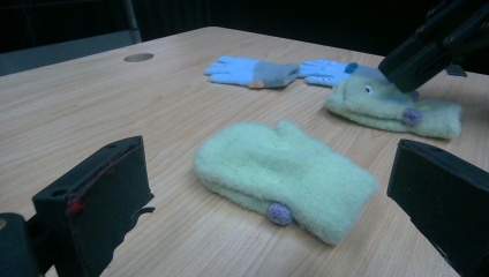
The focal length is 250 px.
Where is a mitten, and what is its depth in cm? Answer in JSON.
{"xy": [265, 165], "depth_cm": 16.3}
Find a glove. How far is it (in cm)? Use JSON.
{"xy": [254, 73], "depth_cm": 32.5}
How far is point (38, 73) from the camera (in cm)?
38.0
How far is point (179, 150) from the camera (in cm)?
21.3
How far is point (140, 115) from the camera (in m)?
0.264
